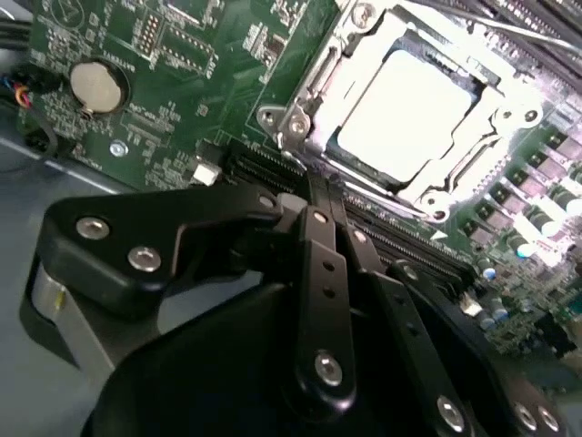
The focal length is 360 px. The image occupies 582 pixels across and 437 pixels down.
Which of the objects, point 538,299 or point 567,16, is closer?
point 567,16

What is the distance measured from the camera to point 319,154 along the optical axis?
15.4 cm

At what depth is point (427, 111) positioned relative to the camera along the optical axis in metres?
0.14

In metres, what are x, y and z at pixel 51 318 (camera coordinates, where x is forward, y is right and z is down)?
(0.074, -0.050, 0.021)

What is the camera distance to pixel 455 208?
0.17m

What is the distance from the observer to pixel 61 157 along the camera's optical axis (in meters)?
0.16

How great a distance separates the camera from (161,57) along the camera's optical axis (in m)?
0.14

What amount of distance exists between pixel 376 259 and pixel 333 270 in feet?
0.10

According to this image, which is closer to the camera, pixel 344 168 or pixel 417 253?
pixel 344 168

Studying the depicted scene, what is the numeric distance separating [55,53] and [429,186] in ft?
0.55

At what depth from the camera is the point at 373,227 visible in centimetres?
17.7

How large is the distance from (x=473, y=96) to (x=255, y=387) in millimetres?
134

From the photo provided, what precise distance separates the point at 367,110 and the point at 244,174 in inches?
2.35

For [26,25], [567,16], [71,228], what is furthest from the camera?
[26,25]

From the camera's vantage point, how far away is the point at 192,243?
0.299 ft

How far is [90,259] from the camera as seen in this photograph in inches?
2.62

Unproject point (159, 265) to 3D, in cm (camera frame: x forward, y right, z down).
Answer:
(7.2, -2.6, 1.0)

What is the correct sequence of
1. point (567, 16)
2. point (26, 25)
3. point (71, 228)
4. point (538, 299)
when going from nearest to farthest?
1. point (71, 228)
2. point (567, 16)
3. point (26, 25)
4. point (538, 299)

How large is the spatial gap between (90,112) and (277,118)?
0.08m

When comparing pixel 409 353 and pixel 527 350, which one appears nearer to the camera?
pixel 409 353

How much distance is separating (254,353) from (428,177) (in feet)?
0.39

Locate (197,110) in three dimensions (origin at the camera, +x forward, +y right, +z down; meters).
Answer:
(0.153, -0.039, -0.045)

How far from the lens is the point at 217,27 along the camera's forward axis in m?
0.14
